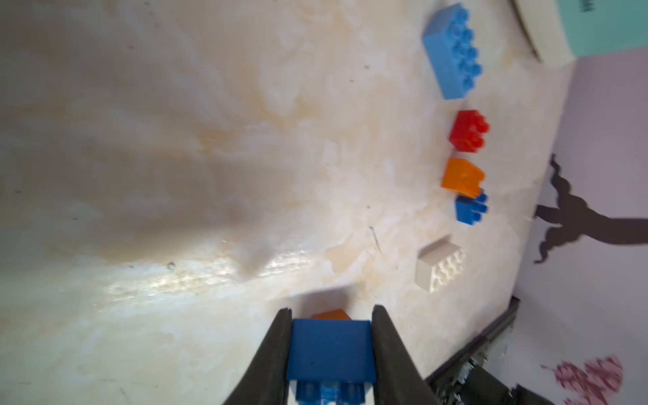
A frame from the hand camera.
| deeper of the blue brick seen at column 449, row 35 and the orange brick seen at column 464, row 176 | The orange brick. |
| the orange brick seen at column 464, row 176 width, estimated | 4cm. |
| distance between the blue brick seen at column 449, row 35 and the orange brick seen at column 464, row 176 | 12cm. |
